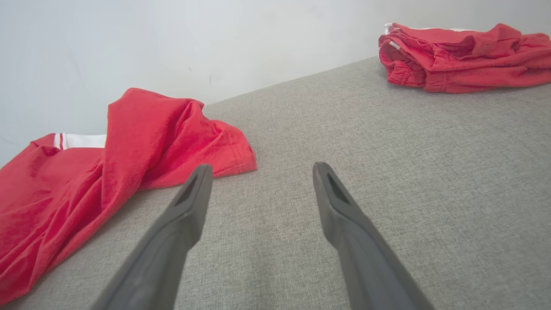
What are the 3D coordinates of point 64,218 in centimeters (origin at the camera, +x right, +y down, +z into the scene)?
(-19.2, 5.7, 21.9)

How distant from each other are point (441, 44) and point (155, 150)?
304 mm

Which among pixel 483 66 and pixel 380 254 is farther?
pixel 483 66

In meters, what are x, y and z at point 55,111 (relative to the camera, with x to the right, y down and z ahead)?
(-0.539, -0.107, 0.597)

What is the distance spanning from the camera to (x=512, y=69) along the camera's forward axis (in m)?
0.239

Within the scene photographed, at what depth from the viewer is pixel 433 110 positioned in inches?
9.70

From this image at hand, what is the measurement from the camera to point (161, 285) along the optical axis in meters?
0.060

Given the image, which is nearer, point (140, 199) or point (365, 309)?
point (365, 309)

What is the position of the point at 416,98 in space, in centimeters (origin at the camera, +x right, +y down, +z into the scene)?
(15.0, -6.0, 27.0)

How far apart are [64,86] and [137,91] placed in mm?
461

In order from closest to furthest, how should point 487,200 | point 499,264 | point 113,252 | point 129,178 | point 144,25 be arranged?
1. point 499,264
2. point 487,200
3. point 113,252
4. point 129,178
5. point 144,25

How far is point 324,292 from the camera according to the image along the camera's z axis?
142mm

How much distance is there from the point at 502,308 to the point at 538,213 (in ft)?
0.229

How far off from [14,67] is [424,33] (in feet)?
2.636

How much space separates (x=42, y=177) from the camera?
272mm

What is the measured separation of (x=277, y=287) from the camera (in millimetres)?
150

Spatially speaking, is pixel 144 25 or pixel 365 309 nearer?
pixel 365 309

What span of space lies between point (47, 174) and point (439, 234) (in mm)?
381

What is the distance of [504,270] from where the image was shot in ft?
0.422

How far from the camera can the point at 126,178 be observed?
220mm

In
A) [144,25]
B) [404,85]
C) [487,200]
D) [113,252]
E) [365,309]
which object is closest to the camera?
[365,309]

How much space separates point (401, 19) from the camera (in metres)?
0.554

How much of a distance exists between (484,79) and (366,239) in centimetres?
26.5
